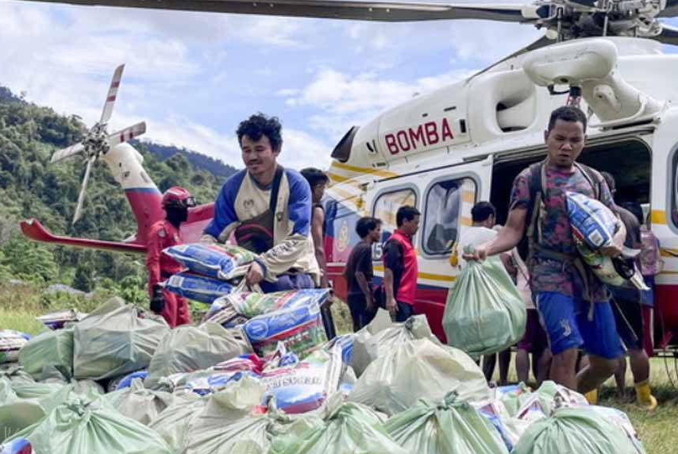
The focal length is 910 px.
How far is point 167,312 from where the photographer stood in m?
7.41

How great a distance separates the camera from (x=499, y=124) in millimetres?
8102

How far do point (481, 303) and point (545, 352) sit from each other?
6.61ft

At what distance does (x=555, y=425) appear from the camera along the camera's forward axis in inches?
107

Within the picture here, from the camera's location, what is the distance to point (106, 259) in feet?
130

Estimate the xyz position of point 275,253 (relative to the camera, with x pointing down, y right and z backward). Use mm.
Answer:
(138, -328, -4738)

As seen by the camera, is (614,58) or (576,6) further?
(576,6)

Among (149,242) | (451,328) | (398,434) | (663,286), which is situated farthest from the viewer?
(149,242)

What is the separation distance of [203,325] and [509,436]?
1.87m

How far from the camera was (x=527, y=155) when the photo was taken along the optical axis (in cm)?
736

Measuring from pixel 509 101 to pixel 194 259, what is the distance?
14.4ft

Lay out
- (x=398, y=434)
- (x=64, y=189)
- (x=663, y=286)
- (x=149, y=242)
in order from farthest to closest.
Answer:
(x=64, y=189) → (x=149, y=242) → (x=663, y=286) → (x=398, y=434)

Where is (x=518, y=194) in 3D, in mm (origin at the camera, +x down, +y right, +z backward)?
(-179, 975, -4975)

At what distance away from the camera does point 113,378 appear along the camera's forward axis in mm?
4696

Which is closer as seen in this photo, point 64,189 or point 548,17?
point 548,17

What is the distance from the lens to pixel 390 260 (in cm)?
693

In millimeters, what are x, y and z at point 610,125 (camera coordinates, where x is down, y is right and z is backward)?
(-749, 2012, -6772)

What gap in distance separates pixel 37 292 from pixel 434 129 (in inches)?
490

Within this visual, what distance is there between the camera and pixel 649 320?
20.8ft

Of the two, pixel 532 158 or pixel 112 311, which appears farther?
pixel 532 158

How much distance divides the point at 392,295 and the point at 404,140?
7.32ft

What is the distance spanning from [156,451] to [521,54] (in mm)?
6703

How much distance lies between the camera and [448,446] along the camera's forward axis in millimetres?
2569
